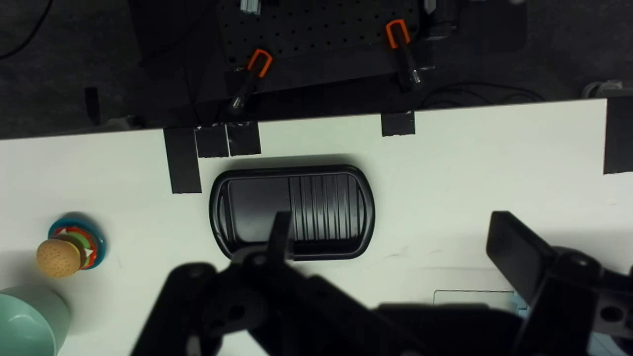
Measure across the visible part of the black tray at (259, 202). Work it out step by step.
Real size ≈ 26.3 cm
Edge pixels: (209, 218), (375, 210)
Size in pixels = √((375 - 209)² + (218 - 210)²) = 166 px
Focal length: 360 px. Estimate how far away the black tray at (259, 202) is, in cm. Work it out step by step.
Depth = focal length × real size / size in pixels = 360 × 26.3 / 166 = 57.0 cm
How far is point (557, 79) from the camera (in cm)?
122.0
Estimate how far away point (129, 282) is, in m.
0.650
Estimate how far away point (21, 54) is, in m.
1.404
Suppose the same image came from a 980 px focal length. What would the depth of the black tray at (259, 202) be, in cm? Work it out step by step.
Depth = focal length × real size / size in pixels = 980 × 26.3 / 166 = 155.3 cm
